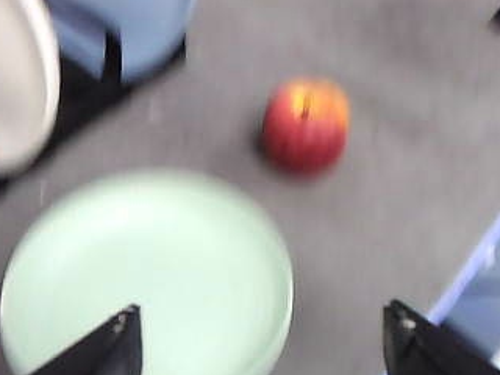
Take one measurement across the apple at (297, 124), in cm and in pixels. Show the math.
Physical span ~ 6.9 cm
Edge pixels: (265, 115), (347, 139)
Apparent span = sqrt((347 - 265)**2 + (139 - 115)**2) = 85 px
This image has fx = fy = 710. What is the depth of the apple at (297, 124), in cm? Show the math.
Depth = focal length * physical span / apparent span = 710 * 6.9 / 85 = 57.6 cm
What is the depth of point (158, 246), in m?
0.536
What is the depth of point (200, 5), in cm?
72.0
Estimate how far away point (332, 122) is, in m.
0.554
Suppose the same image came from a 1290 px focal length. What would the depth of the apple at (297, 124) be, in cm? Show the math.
Depth = focal length * physical span / apparent span = 1290 * 6.9 / 85 = 104.7 cm
